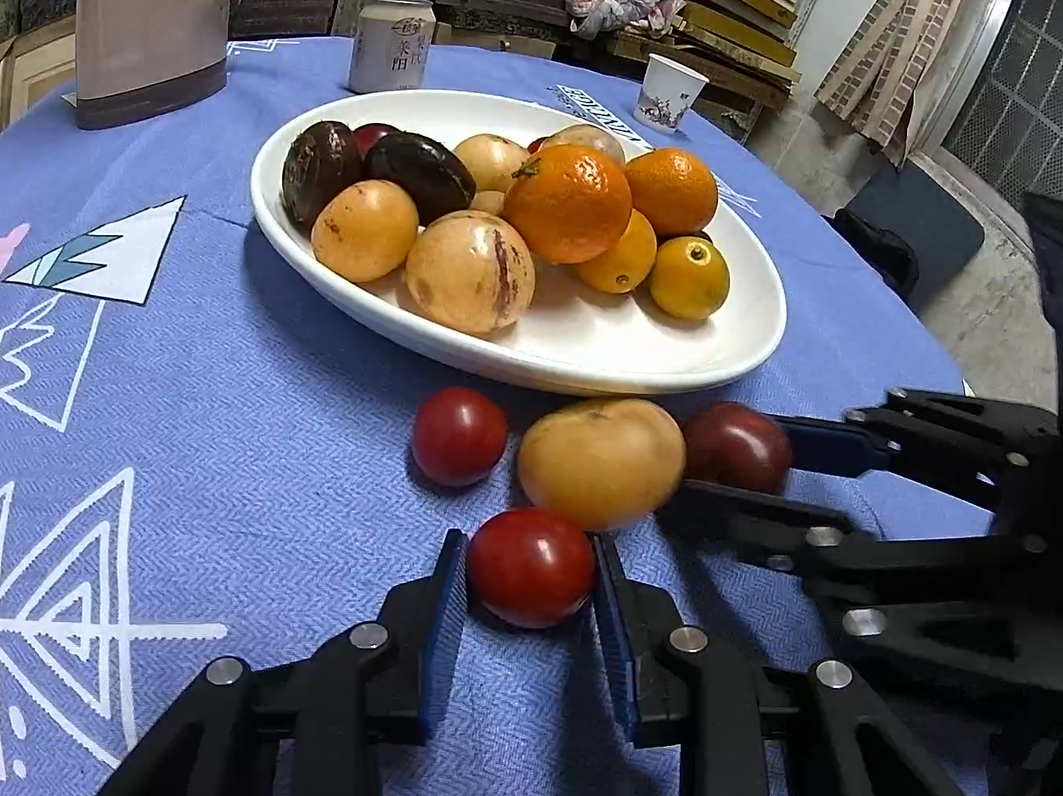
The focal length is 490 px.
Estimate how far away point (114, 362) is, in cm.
12.6
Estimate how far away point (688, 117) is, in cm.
56.6
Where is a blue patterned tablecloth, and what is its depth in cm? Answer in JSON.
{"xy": [133, 438], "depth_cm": 11.4}
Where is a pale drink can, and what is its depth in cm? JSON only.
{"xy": [393, 44], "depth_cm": 28.9}
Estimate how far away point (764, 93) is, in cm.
126.6
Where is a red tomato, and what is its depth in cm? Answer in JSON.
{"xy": [531, 566], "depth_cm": 10.4}
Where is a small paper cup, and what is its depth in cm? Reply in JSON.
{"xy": [670, 93], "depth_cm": 43.6}
